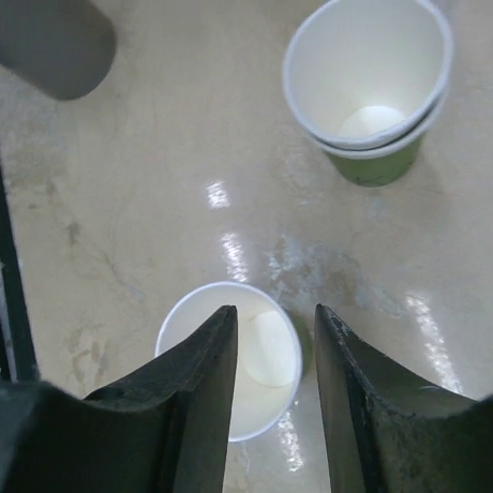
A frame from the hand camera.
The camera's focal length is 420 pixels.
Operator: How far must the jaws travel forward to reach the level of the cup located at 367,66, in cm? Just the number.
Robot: 20.2
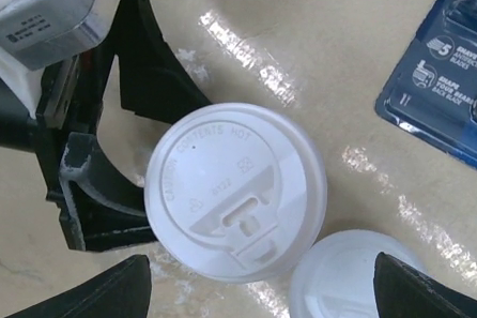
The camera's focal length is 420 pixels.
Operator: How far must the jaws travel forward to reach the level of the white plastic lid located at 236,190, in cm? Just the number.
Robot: 5.2
